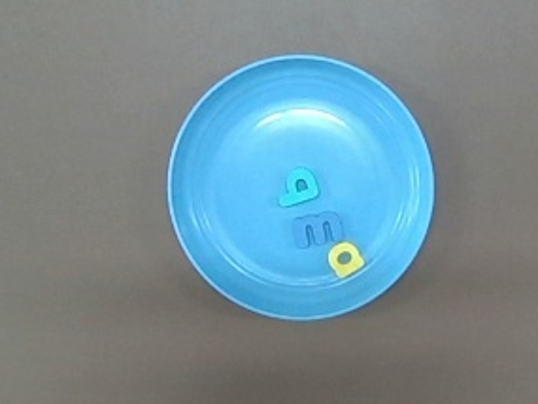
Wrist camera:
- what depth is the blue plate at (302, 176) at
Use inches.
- Somewhere near 21.8in.
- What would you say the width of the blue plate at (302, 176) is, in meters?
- Close to 0.196m.
